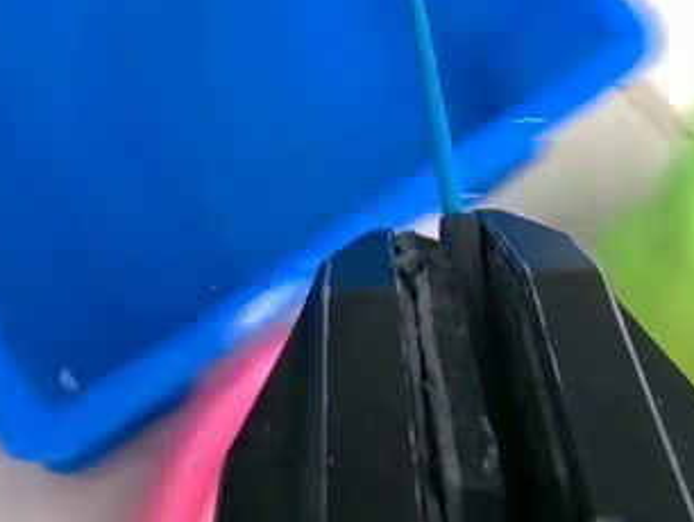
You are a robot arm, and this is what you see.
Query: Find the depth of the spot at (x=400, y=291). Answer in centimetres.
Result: 7.6 centimetres
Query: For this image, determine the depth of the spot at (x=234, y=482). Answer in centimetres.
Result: 6.2 centimetres
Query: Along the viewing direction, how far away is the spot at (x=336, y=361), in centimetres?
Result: 6.7 centimetres
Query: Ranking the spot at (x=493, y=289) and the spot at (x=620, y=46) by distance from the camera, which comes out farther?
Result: the spot at (x=620, y=46)
